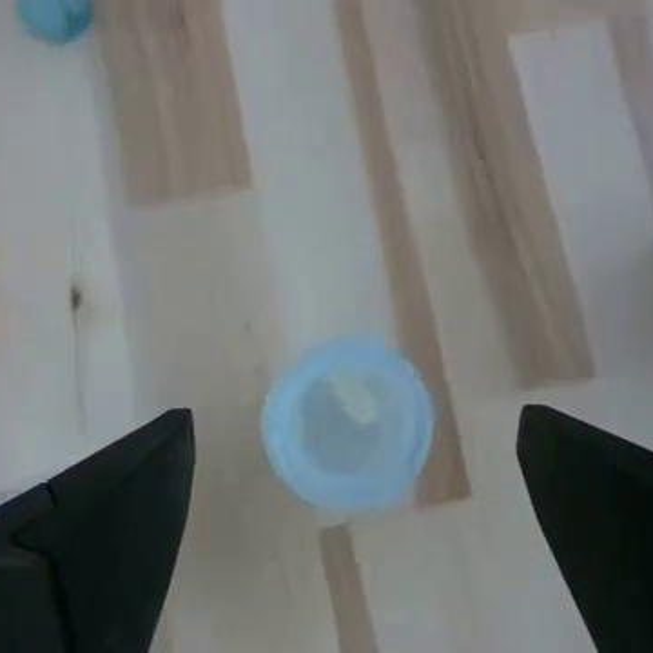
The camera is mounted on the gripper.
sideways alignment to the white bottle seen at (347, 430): Left 0.2 centimeters
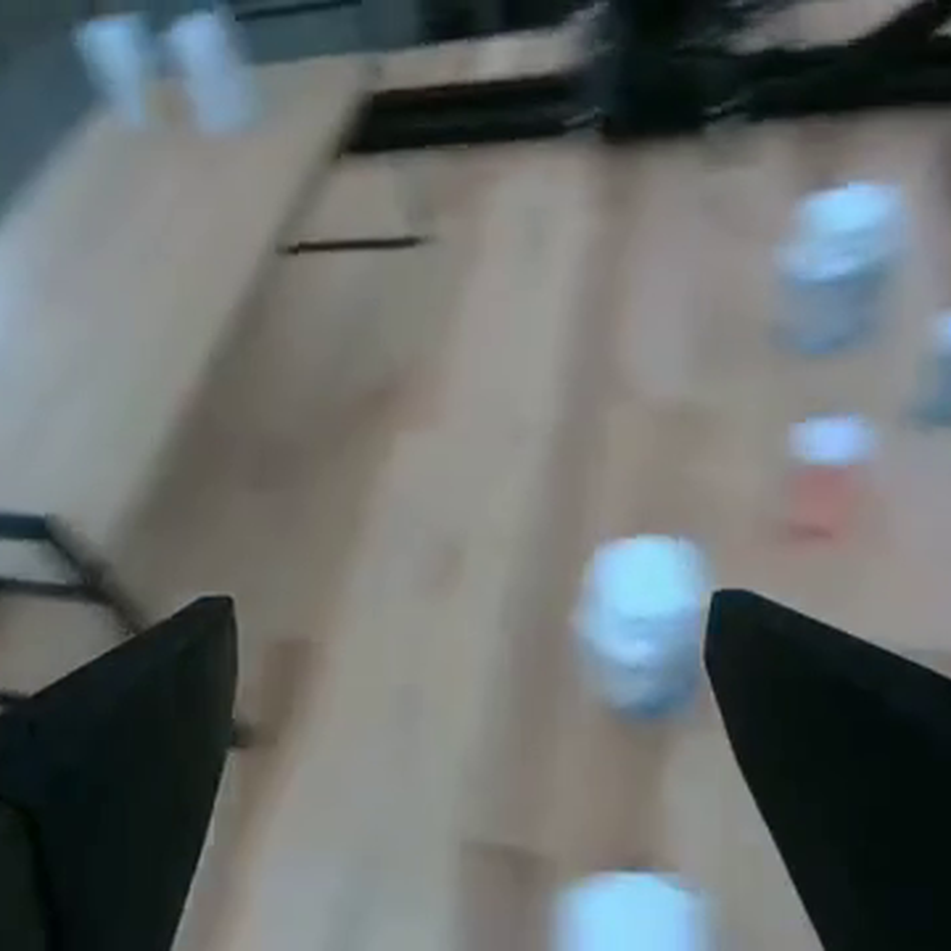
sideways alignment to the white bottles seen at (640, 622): Right 8.5 centimeters
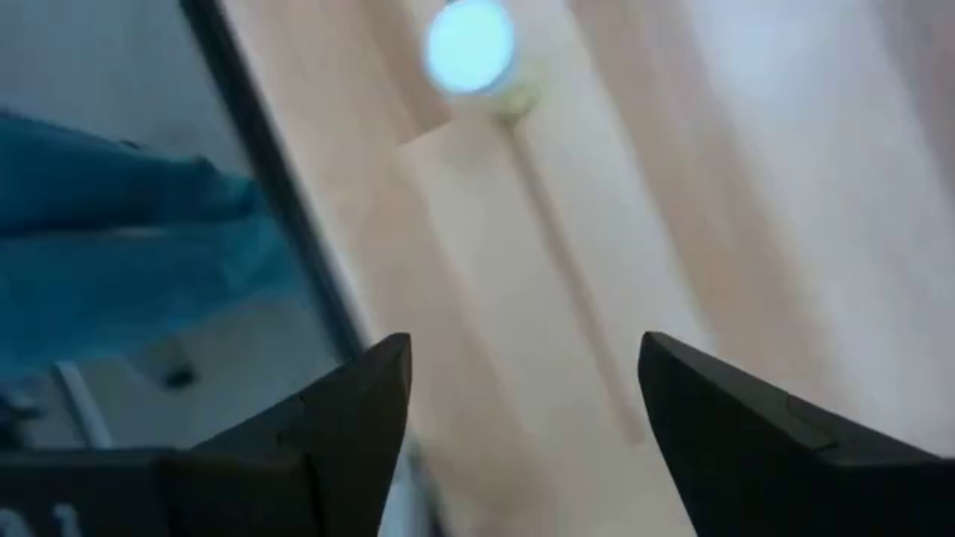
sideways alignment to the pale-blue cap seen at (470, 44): Left 1.4 centimeters
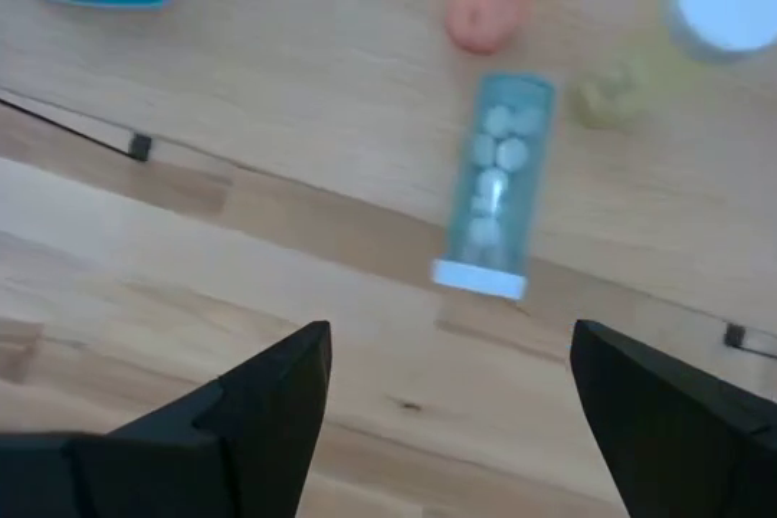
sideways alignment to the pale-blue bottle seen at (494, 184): Right 1.5 centimeters
